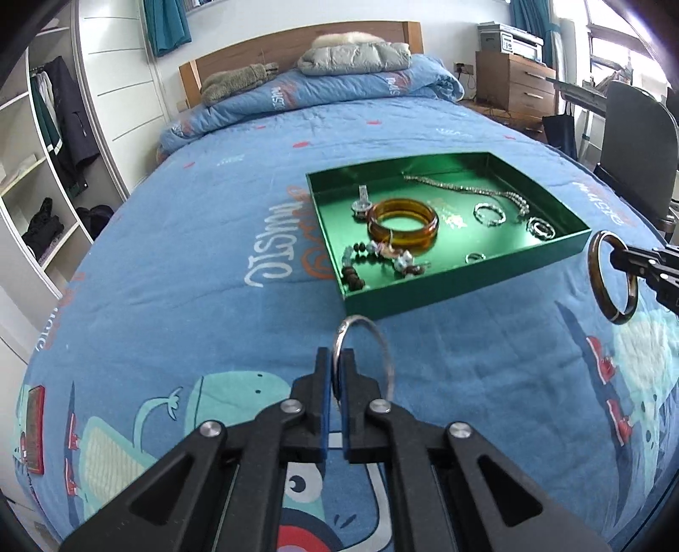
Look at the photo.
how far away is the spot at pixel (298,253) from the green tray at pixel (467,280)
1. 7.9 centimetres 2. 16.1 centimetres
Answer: 2.
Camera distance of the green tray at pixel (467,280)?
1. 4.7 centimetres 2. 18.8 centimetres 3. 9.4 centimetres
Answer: 2.
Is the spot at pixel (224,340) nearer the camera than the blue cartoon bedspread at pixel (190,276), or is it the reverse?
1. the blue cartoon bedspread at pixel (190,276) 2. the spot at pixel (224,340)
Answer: 2.
